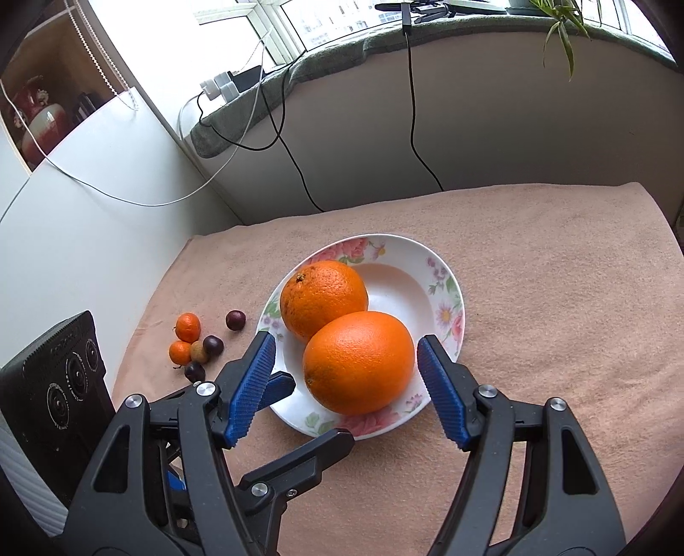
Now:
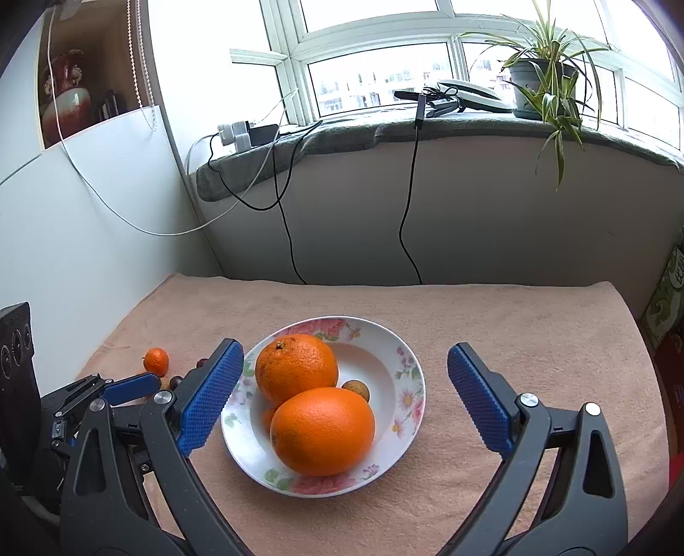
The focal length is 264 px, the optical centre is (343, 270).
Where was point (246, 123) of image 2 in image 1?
[228, 73]
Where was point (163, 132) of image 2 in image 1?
[146, 108]
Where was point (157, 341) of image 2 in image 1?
[186, 307]
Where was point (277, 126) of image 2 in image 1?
[260, 67]
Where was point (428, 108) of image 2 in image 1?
[415, 14]
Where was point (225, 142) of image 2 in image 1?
[211, 97]
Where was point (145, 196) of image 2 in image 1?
[144, 173]
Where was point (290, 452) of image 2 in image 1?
[325, 392]
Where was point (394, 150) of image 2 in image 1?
[387, 60]
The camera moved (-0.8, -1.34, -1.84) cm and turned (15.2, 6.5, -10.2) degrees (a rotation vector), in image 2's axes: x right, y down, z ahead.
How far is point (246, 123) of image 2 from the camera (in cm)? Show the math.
In image 1: (228, 73)
Lens distortion: too large to triangulate
Depth ≈ 48.7 cm
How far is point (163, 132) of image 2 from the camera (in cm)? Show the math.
In image 1: (146, 108)
Lens distortion: too large to triangulate
Depth ≈ 44.0 cm
